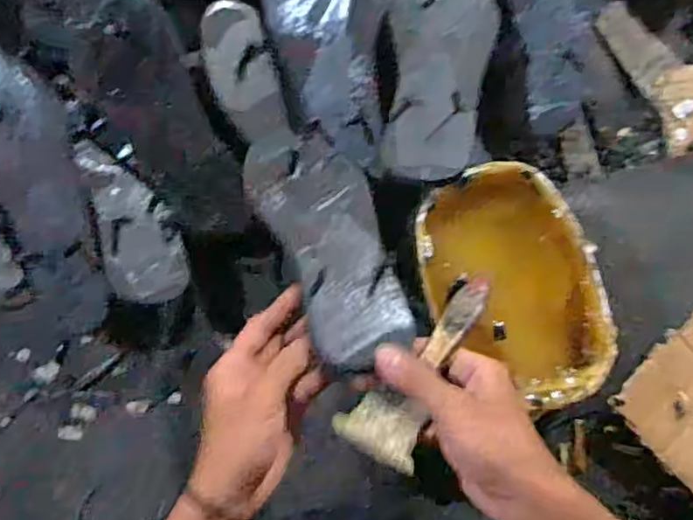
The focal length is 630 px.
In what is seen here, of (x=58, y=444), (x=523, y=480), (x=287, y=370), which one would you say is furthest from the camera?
(x=58, y=444)

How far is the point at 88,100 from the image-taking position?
0.55m

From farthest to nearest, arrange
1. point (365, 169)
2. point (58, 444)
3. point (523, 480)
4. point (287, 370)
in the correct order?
1. point (58, 444)
2. point (365, 169)
3. point (287, 370)
4. point (523, 480)

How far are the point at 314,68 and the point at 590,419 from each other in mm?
388

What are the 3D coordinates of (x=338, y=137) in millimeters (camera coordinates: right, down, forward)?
(-7, -104, 540)

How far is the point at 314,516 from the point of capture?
1.790ft

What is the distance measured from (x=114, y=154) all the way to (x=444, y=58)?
299 mm

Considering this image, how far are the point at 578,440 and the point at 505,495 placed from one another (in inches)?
8.85

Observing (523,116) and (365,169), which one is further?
(523,116)

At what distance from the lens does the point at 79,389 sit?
587 mm

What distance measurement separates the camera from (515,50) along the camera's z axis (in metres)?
0.59

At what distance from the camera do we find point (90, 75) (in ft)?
1.78

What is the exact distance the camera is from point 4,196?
552 mm

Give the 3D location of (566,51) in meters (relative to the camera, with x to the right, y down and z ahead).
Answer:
(0.196, -0.185, 0.566)

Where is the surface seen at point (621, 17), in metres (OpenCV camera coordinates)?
(0.265, -0.234, 0.615)

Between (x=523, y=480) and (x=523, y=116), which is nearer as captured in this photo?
(x=523, y=480)

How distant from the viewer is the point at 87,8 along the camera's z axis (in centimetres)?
53.4

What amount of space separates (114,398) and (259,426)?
251mm

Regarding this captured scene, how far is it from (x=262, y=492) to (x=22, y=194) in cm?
34.2

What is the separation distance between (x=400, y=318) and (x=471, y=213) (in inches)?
5.15

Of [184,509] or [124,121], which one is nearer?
[184,509]

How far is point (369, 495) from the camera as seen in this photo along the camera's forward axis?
1.804 feet

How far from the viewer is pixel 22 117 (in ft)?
1.78
